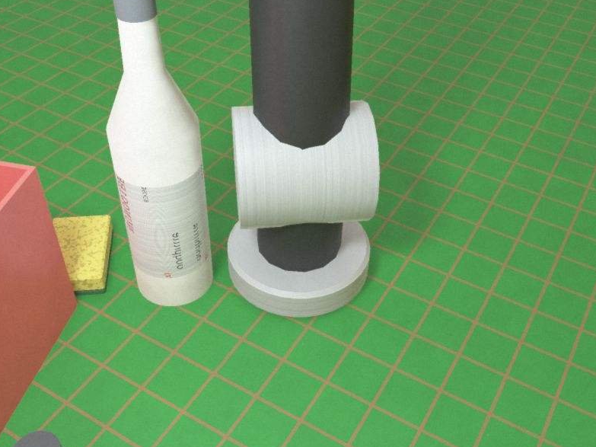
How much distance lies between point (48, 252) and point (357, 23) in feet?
2.334

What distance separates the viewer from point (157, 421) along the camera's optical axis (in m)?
0.567

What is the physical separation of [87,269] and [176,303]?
0.303ft

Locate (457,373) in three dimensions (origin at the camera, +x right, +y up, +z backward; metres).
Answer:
(0.143, -0.135, -0.609)

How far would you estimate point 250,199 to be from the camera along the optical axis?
565 mm

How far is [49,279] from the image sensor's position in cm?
59.5

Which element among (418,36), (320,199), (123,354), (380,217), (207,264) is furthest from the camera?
(418,36)

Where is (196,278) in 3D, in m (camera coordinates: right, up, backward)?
(-0.097, -0.053, -0.649)

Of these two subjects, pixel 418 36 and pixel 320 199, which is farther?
pixel 418 36

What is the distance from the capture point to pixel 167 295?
64.9 centimetres

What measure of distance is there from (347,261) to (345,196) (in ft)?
0.345

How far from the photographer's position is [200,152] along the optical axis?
1.899ft

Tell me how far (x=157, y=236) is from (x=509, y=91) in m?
0.599

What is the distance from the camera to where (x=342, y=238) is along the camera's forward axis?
0.685 m

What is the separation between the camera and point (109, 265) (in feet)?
2.282

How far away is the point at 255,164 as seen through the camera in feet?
1.825

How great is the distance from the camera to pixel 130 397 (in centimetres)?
58.3

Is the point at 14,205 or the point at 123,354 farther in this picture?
the point at 123,354

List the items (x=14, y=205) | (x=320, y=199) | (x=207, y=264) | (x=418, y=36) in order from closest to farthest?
(x=14, y=205) < (x=320, y=199) < (x=207, y=264) < (x=418, y=36)

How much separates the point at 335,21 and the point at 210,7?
2.269 feet

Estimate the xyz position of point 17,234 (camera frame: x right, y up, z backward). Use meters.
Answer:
(-0.221, -0.009, -0.532)

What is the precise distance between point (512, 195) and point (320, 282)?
293 millimetres

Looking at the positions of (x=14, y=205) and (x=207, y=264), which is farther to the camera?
(x=207, y=264)
